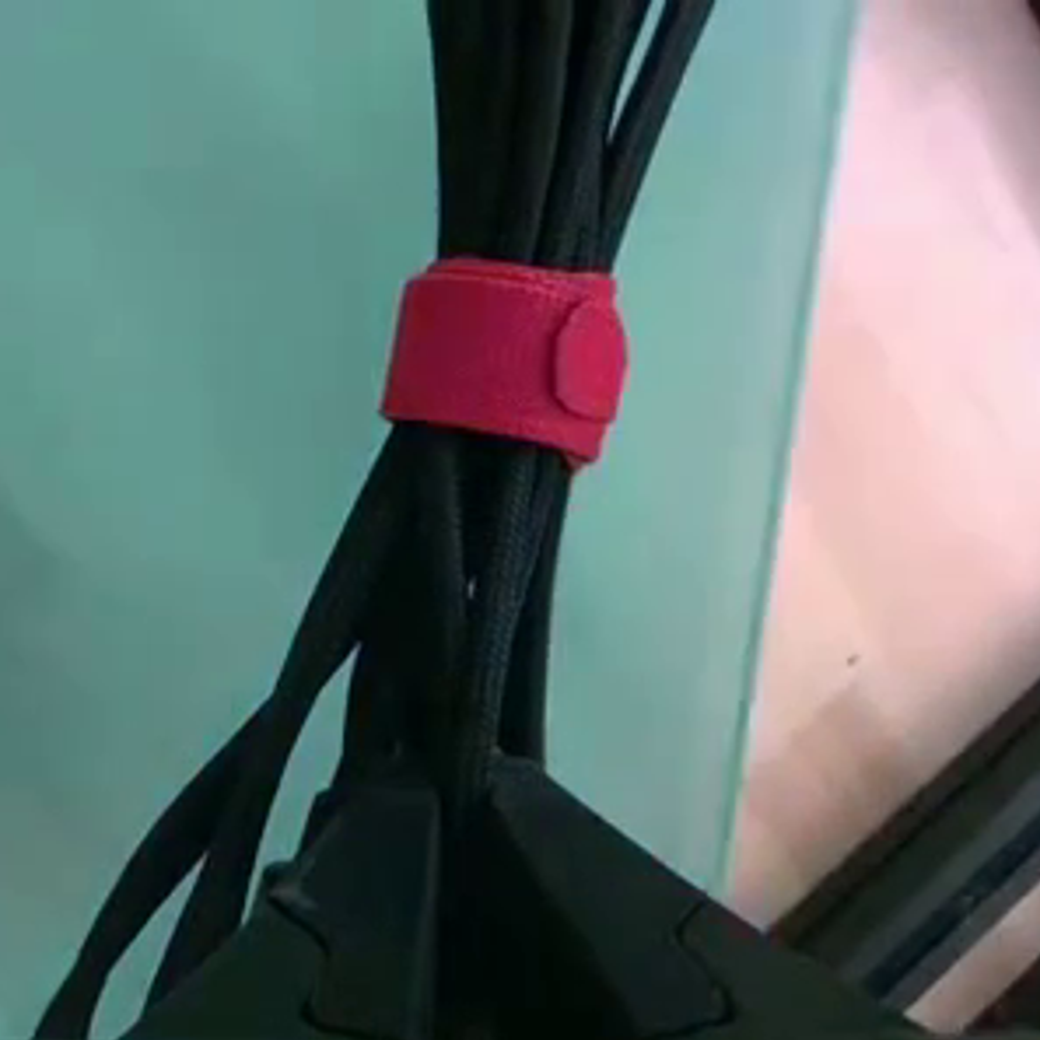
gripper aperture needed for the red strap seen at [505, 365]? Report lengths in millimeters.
14 millimeters

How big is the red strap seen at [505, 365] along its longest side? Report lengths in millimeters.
21 millimeters

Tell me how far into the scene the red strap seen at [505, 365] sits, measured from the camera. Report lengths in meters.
0.099 meters

